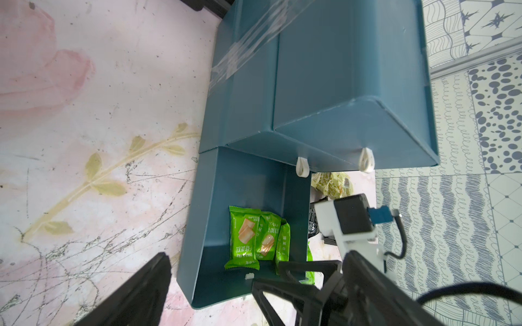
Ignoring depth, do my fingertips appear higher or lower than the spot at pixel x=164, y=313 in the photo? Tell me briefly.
The fingertips are higher in the photo.
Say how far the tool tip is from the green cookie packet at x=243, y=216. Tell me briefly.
About 0.190m from the green cookie packet at x=243, y=216.
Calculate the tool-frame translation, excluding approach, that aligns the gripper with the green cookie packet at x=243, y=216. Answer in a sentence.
Move 0.021m left and 0.113m down.
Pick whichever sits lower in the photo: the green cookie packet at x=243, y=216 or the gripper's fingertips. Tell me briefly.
The gripper's fingertips are lower in the photo.
